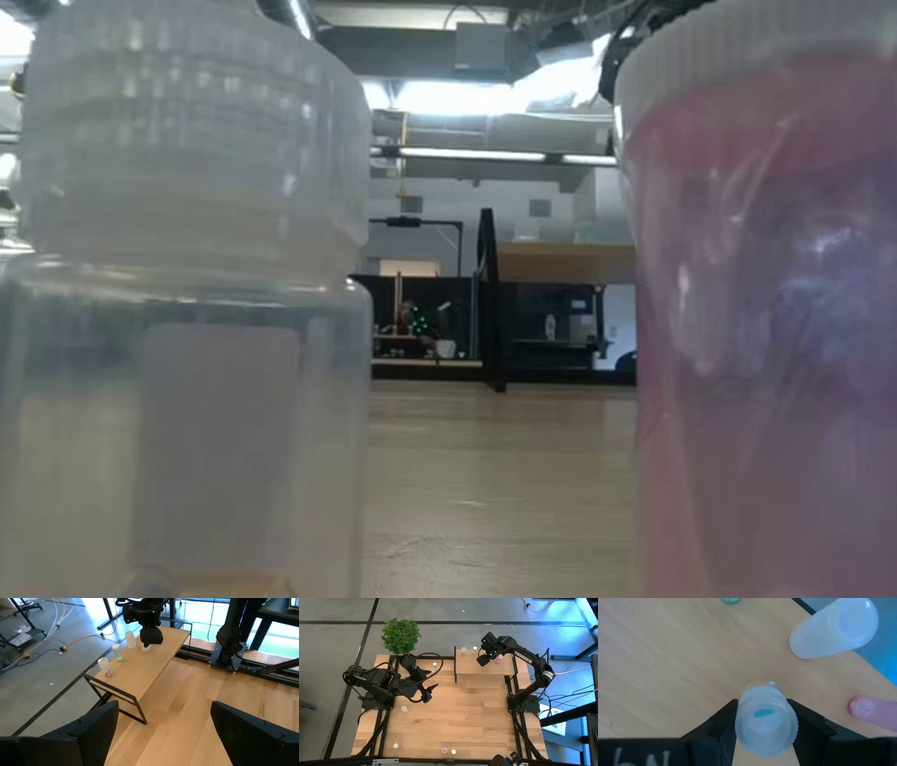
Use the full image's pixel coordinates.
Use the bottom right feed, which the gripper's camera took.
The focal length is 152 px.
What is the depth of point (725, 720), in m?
0.073
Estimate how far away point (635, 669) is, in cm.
13.3
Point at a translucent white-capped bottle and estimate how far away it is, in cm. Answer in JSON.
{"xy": [764, 725], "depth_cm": 7.9}
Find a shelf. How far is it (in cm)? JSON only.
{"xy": [668, 658], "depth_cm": 13.5}
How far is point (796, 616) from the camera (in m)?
0.143
